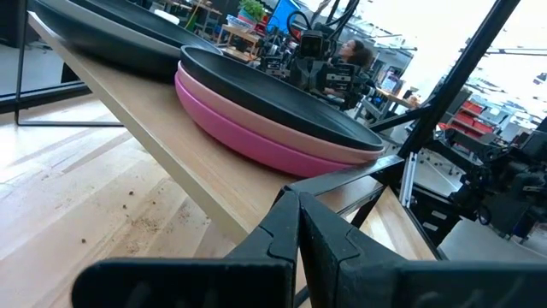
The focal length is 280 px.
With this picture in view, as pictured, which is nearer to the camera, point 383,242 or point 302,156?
point 302,156

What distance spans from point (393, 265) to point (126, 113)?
21.2 centimetres

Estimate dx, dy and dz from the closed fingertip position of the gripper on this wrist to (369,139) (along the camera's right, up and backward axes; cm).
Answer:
(8.1, 3.5, -15.7)

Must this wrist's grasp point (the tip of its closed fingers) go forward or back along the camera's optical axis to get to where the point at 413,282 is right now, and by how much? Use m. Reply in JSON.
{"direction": "back", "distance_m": 0.075}

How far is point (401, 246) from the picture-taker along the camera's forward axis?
1.586ft

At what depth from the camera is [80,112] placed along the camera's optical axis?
474mm

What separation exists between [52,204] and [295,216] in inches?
12.49

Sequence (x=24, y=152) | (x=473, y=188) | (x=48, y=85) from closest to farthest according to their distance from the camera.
(x=24, y=152) < (x=48, y=85) < (x=473, y=188)

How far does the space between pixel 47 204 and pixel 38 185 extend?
3.6 centimetres

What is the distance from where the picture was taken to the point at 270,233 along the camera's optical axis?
6.9cm

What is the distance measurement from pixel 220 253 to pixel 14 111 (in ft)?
1.221

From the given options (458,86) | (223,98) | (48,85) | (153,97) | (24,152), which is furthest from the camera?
(458,86)

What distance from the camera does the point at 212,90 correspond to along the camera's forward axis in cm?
19.3

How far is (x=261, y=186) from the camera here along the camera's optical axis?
18.5 centimetres

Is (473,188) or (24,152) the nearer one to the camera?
(24,152)

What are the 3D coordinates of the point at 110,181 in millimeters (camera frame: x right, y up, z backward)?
(-212, -33, -354)

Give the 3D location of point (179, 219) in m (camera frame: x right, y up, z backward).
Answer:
(-0.120, -0.079, -0.347)

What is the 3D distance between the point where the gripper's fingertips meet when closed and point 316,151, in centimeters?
8.7

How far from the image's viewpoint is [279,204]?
91 mm

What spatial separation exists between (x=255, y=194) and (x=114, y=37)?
0.196m

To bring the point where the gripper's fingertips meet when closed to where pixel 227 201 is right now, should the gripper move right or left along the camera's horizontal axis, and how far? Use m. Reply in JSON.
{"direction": "left", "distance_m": 0.036}

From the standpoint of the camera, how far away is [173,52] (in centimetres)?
26.6

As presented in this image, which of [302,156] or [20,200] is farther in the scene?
[20,200]

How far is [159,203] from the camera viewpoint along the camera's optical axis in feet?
1.168

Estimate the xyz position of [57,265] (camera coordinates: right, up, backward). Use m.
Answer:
(-0.186, -0.093, -0.234)

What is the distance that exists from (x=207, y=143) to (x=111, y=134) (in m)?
0.325

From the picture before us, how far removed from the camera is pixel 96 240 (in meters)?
0.271
